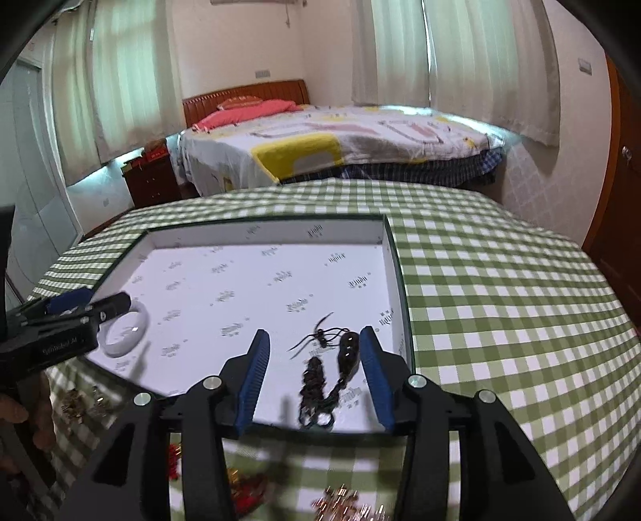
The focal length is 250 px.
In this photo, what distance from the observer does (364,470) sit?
0.344ft

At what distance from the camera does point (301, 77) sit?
212.7cm

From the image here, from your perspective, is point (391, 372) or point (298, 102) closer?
point (391, 372)

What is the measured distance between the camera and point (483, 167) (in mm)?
946

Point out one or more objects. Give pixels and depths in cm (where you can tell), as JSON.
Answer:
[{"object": "green checked tablecloth", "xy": [500, 301], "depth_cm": 18.4}, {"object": "bangle", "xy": [120, 348]}]

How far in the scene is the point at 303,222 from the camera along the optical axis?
26.3 cm

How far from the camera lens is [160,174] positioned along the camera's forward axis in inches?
65.27

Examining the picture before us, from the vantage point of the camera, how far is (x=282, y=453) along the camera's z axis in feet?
0.385

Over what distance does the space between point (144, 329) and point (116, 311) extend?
0.194 feet

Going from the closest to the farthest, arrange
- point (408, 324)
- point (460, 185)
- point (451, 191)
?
1. point (408, 324)
2. point (451, 191)
3. point (460, 185)

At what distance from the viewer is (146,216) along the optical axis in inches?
16.54

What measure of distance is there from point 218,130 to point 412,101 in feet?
4.426

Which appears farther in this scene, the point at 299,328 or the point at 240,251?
the point at 240,251

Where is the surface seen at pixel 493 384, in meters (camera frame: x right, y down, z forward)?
(0.130, 0.078, 0.129)

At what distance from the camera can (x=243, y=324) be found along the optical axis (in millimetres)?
196

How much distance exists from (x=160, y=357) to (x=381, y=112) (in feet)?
5.084

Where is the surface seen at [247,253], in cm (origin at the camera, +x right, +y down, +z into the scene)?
(-7.5, -2.5, 27.3)

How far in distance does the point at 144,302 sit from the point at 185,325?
0.254 ft
